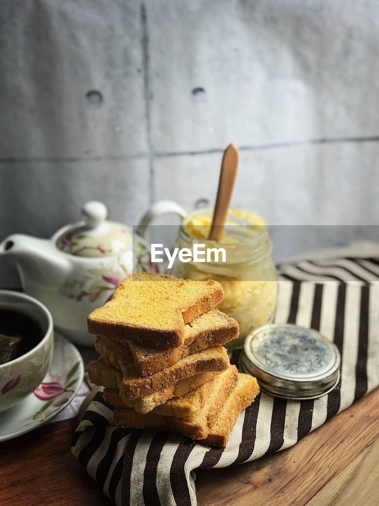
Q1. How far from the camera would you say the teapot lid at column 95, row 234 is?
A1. 65.4 cm

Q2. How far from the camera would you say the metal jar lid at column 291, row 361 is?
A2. 59.7 cm

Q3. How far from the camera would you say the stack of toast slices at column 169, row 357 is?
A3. 52.3 cm

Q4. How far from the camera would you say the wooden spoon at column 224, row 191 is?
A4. 62.8 cm

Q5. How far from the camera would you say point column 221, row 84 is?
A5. 72.7 cm

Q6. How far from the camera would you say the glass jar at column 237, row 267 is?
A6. 62.0 cm

